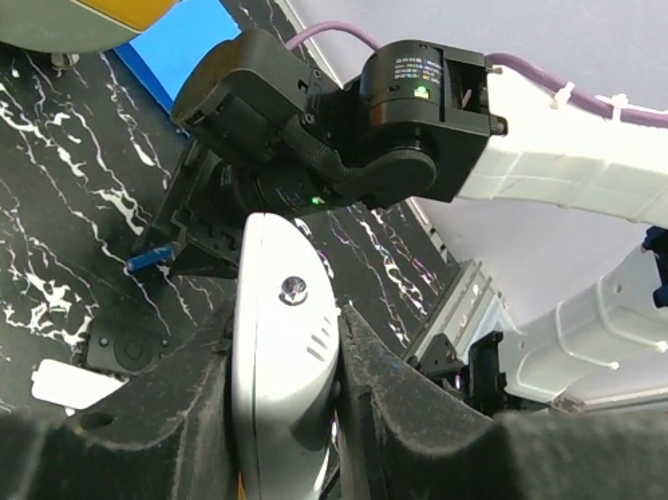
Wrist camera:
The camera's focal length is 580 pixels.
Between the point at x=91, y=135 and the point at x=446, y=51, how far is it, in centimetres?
31.3
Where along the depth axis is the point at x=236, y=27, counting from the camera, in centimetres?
64.8
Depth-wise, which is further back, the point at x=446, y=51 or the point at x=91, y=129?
point at x=91, y=129
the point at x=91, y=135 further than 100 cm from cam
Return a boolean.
False
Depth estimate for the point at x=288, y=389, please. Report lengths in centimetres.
10.1
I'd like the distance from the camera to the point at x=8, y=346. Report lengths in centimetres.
37.7
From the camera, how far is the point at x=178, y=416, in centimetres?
7.5
